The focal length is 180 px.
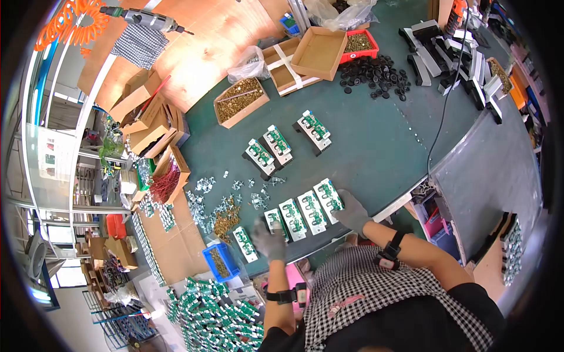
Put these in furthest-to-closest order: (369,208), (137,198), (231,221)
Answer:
(137,198), (231,221), (369,208)

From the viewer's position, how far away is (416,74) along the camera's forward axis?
44.2cm

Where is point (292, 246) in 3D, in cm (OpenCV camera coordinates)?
(4.2, 23.9, 52.3)

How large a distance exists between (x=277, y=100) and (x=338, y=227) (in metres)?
0.49

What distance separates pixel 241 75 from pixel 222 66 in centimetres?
21.6

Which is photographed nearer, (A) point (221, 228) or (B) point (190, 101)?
(A) point (221, 228)

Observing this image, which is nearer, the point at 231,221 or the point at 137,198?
the point at 231,221

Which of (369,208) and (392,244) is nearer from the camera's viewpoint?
(392,244)

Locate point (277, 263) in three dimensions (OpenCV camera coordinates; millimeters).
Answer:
(-3, 240, 413)

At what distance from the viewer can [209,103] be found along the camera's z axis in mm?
779

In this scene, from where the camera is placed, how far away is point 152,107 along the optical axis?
58.1 cm

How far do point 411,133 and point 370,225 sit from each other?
0.33 metres

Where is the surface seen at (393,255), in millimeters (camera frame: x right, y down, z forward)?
(253, 191, 307)

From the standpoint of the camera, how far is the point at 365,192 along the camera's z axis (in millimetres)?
499

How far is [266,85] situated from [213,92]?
0.30 meters

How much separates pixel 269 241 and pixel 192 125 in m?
0.68

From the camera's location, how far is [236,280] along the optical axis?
60.0cm

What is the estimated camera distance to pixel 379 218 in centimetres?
50.0

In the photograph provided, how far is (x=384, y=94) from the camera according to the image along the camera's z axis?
0.49 m

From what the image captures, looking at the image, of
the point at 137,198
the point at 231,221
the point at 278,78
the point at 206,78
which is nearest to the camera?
the point at 278,78

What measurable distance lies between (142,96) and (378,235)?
0.93 meters

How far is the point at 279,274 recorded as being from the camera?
39.9 cm

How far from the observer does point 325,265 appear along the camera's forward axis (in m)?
0.58
